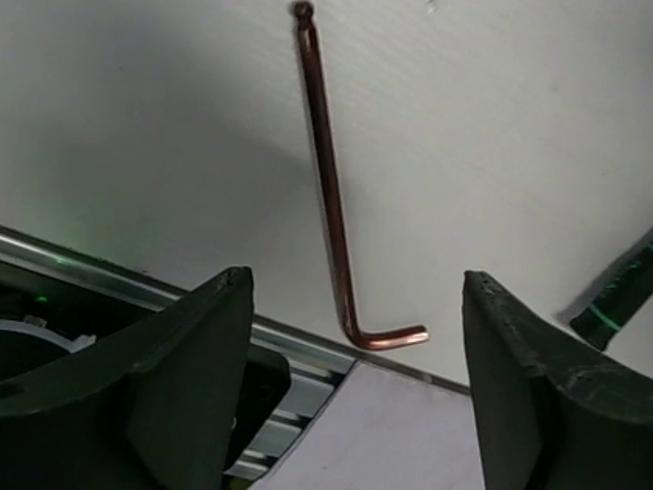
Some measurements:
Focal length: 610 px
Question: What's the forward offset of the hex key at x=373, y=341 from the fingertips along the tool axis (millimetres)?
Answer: The hex key at x=373, y=341 is 41 millimetres ahead.

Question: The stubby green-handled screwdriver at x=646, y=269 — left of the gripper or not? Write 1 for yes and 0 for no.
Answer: 0

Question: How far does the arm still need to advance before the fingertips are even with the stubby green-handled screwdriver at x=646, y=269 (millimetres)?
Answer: About 64 millimetres, forward only.

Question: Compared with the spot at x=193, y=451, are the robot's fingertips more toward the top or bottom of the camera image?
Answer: The robot's fingertips are closer to the top edge than the spot at x=193, y=451.

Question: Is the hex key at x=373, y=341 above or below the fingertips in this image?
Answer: The hex key at x=373, y=341 appears below the fingertips in the image.

